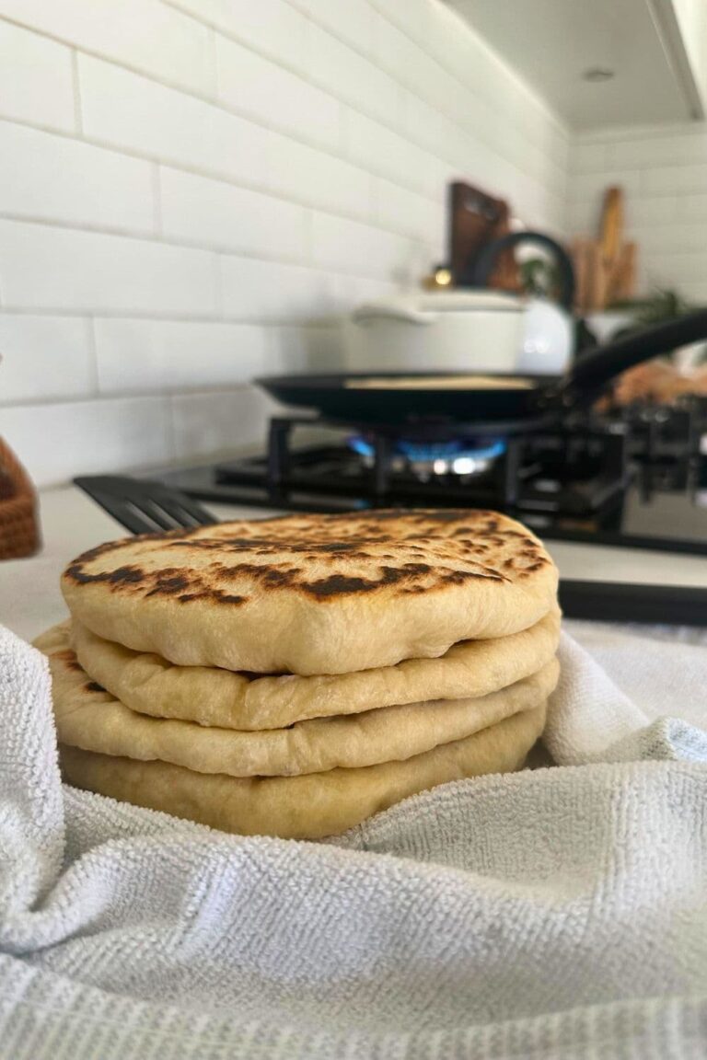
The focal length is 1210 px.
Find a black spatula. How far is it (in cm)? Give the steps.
Position in the image: (144, 503)
Edges: (75, 482), (216, 522)
Size in the image = √((216 - 75)² + (522 - 482)²) = 147 px
True size ≈ 7.3 cm
Depth = focal length · true size / size in the image = 1210 · 7.3 / 147 = 60.1 cm
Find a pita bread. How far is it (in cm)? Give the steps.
Position in the image: (274, 744)
Edges: (58, 723), (541, 702)
Size in the image = √((541 - 58)² + (723 - 702)²) = 483 px
True size ≈ 16.9 cm
Depth = focal length · true size / size in the image = 1210 · 16.9 / 483 = 42.3 cm
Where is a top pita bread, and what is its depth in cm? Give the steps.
Position in the image: (316, 591)
Edges: (65, 599), (553, 578)
Size in the image = √((553 - 65)² + (599 - 578)²) = 488 px
True size ≈ 17.5 cm
Depth = focal length · true size / size in the image = 1210 · 17.5 / 488 = 43.4 cm
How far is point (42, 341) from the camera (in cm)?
75.3
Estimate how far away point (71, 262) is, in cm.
76.4
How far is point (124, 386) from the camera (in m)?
0.825
